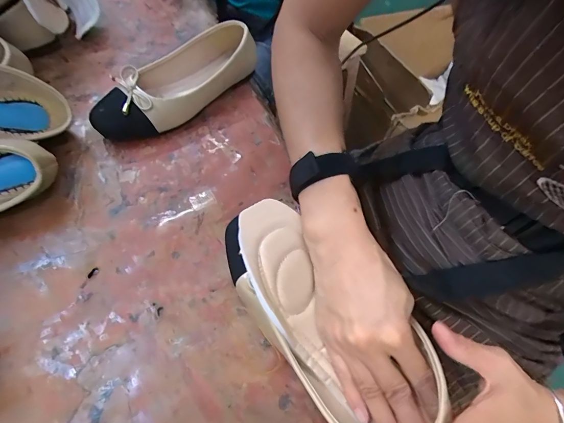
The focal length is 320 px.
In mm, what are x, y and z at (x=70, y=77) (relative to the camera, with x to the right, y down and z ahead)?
(-309, -195, 465)

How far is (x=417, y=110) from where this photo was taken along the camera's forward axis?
2.474 feet

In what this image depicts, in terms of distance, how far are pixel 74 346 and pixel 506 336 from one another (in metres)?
0.407

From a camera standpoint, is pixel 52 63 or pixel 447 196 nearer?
pixel 447 196

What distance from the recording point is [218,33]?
440 mm

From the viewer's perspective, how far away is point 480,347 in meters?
0.225

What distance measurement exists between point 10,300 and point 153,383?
15.9 cm

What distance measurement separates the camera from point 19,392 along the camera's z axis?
0.832ft

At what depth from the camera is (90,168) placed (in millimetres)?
377

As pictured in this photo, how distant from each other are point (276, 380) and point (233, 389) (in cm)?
3.6

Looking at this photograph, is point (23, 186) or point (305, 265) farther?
point (23, 186)

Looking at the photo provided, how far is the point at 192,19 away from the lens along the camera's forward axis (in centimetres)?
54.7

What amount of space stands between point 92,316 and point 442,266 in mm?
336

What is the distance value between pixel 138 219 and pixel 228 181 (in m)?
0.106

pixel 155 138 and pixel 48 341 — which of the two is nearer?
pixel 48 341

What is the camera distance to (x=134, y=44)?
51.3cm

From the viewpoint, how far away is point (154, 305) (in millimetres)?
293

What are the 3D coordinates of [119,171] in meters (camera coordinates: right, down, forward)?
(-0.192, -0.047, 0.375)

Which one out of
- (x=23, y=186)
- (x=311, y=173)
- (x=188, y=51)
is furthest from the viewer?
(x=188, y=51)

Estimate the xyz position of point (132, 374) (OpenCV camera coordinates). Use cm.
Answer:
(-12.3, 13.5, 26.2)

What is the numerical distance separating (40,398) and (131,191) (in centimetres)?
20.4

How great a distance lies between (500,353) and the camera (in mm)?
228

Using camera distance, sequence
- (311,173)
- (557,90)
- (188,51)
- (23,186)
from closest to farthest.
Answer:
1. (557,90)
2. (311,173)
3. (23,186)
4. (188,51)
